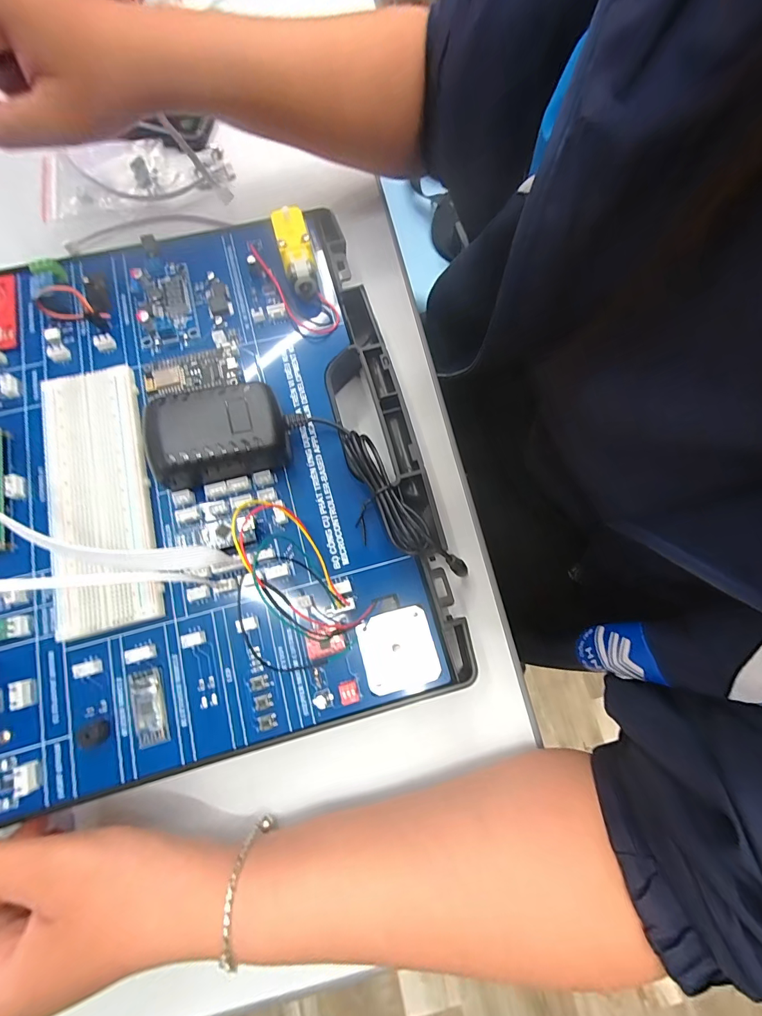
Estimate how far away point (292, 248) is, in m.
0.267
